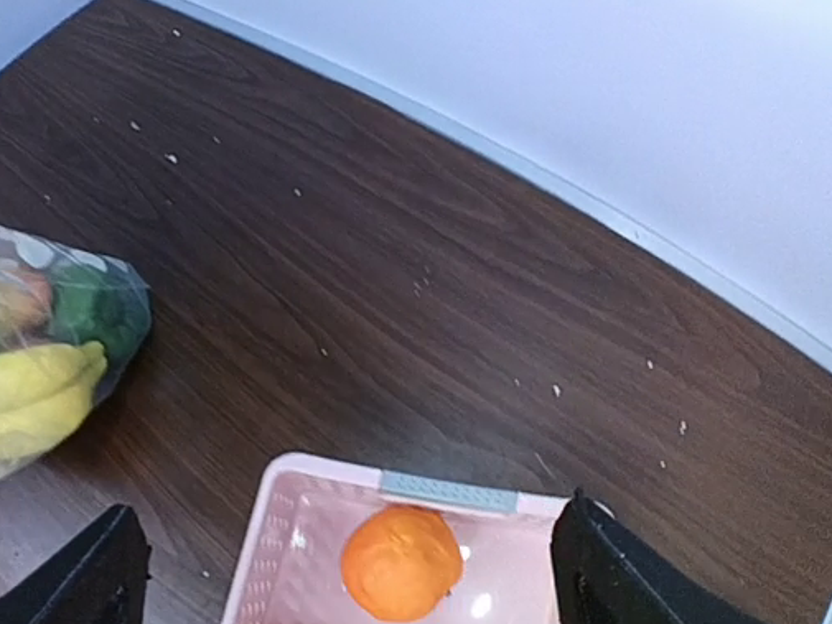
Operator: What is the orange ball's position relative to the fingertips, in the tool frame, in inches? Format: JSON Count right and up and forward as positive.
Robot: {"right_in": 1.3, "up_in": -7.5, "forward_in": 4.7}
Operator: What is the pink basket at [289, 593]'s position relative to the fingertips, in the tool frame, in inches? Format: JSON Use signs: + is right and up and forward.
Robot: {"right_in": -1.5, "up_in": -10.5, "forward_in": 5.6}
